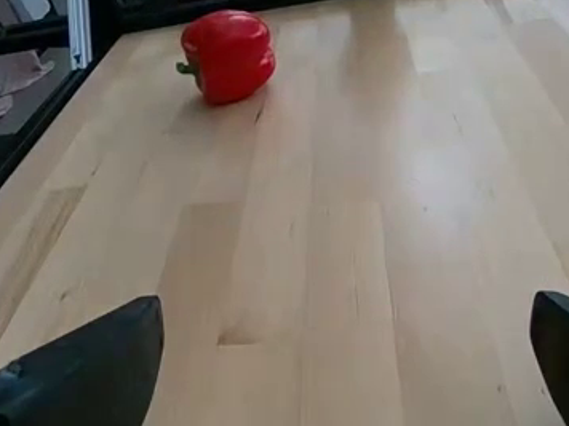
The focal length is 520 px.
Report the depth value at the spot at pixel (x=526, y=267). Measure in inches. 11.3 inches
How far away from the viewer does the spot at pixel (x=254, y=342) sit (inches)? 11.1 inches
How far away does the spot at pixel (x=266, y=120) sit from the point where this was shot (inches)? 18.8 inches
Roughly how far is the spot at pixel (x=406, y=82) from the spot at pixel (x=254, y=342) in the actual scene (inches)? 12.1 inches
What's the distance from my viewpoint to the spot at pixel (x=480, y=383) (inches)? 9.4 inches
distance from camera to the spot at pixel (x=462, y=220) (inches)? 12.8 inches
